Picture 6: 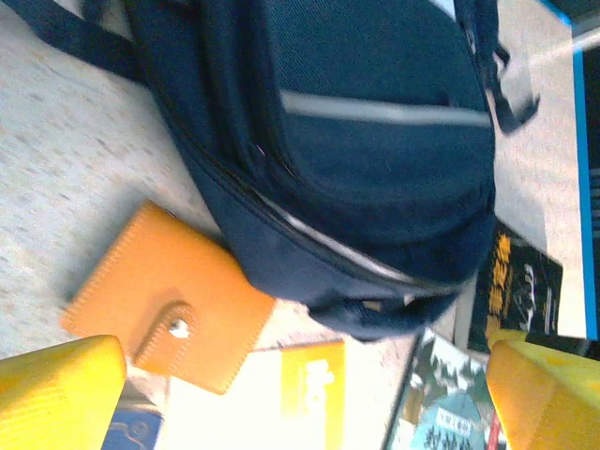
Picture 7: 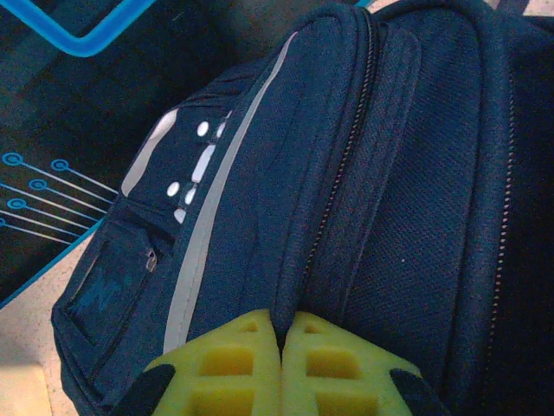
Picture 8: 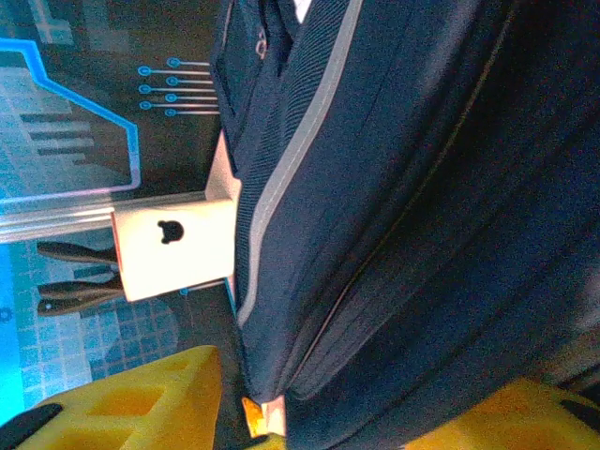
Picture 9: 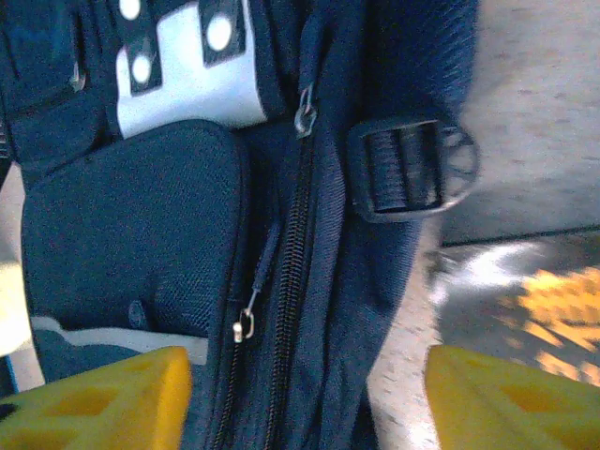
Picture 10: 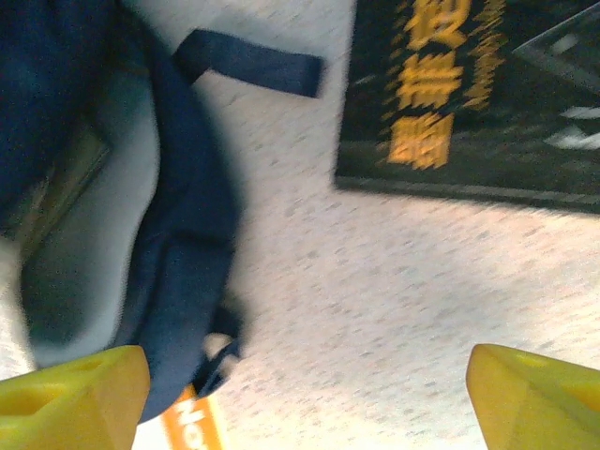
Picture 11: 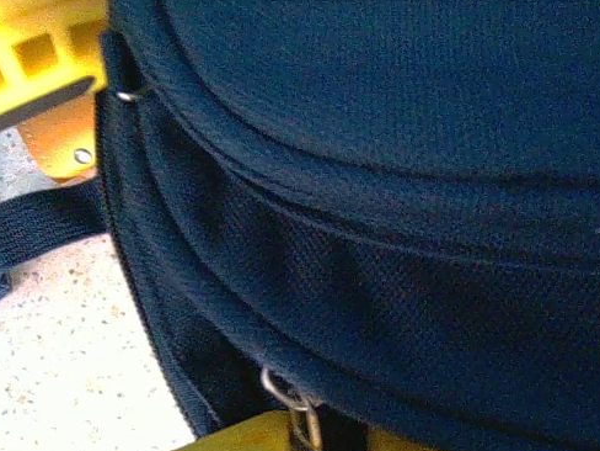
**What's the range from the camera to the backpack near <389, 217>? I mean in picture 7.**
9.3 centimeters, roughly.

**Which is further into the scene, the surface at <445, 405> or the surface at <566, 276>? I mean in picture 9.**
It's the surface at <566, 276>.

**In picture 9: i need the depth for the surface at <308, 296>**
About 14.7 centimeters from the camera.

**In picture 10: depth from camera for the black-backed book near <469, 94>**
It's roughly 17.5 centimeters from the lens.

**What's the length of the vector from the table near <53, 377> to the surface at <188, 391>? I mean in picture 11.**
My estimate is 13.8 centimeters.

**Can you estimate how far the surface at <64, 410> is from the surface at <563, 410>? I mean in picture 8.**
Approximately 8.4 centimeters.

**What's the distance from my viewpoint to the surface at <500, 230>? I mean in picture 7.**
8.1 centimeters.

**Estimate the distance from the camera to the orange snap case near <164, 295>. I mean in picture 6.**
Approximately 20.0 centimeters.

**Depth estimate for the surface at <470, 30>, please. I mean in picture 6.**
35.5 centimeters or so.

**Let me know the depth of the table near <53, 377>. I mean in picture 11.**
That's 19.7 centimeters.

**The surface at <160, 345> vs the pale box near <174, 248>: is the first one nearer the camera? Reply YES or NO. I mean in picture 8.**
NO

